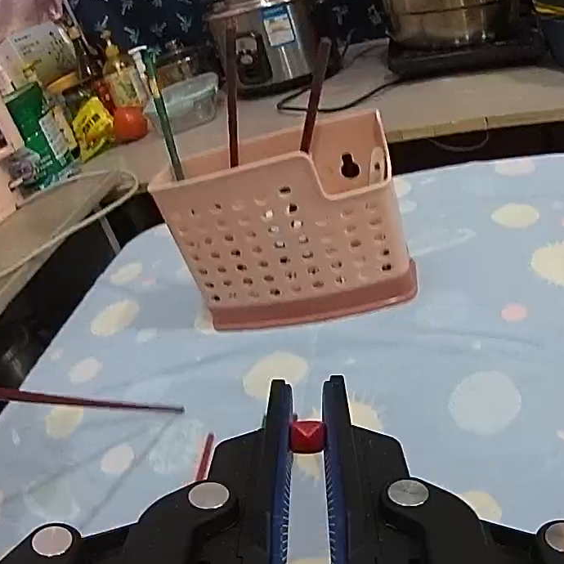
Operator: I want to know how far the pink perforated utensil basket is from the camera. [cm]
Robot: The camera is 38.5 cm from the pink perforated utensil basket.
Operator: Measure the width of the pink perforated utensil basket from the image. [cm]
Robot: My estimate is 18.1 cm.
